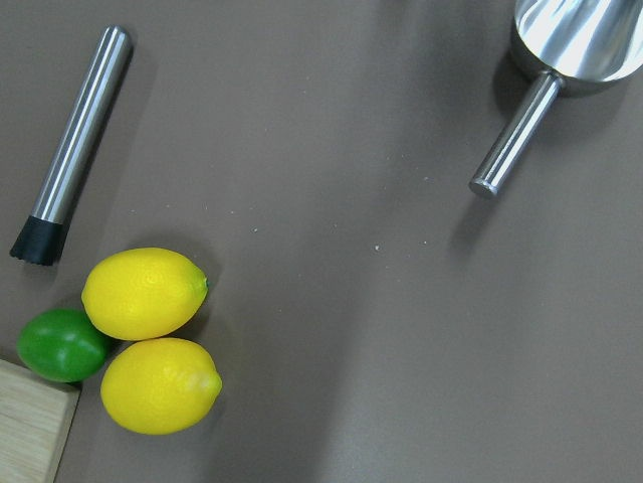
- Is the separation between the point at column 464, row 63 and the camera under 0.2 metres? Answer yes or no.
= no
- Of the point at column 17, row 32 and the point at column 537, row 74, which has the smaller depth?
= point at column 537, row 74
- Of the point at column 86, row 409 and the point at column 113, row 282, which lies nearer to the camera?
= point at column 113, row 282
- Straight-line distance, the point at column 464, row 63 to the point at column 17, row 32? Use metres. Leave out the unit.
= 0.395
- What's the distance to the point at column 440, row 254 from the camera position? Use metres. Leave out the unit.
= 0.356
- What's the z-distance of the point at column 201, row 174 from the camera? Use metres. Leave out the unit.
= 0.385
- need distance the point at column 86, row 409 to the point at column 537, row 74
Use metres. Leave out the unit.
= 0.427
